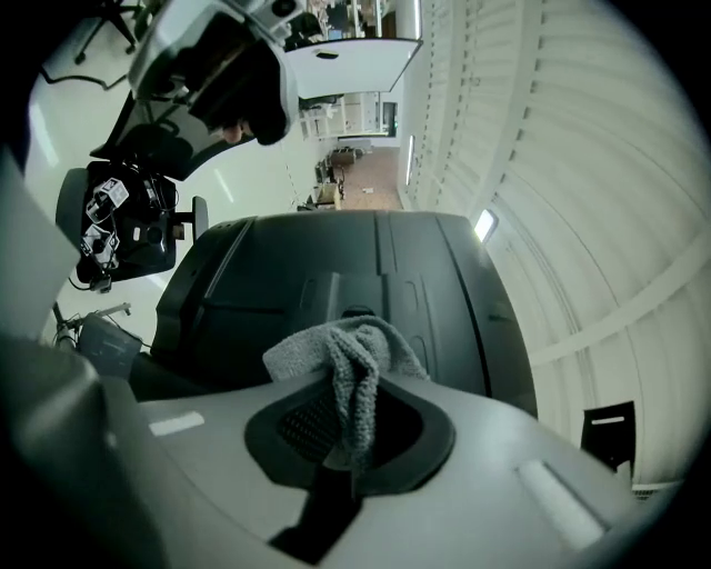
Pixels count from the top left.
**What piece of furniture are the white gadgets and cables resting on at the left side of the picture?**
A black office chair

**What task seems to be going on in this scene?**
A robot seems to be handling a piece of fabric above a dark, bulky case.

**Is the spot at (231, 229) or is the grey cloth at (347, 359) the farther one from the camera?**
the spot at (231, 229)

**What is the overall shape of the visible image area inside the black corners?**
Roughly circular

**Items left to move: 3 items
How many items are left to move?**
There are 3 items left to move.

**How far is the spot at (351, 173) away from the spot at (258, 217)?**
roughly 221.7 inches

